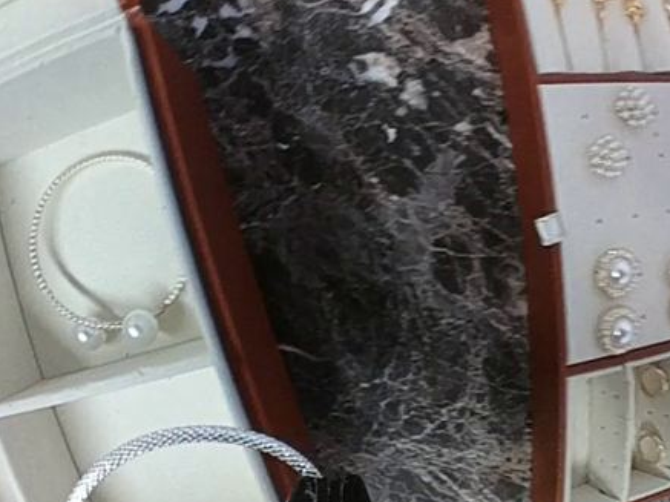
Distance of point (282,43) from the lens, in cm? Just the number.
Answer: 16.7
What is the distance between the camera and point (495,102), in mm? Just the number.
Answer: 171
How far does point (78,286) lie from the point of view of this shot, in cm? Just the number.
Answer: 16.2
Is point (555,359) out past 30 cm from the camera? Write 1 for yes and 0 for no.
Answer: 0
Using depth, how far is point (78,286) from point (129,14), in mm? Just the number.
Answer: 94
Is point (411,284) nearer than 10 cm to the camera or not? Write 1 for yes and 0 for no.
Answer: 0
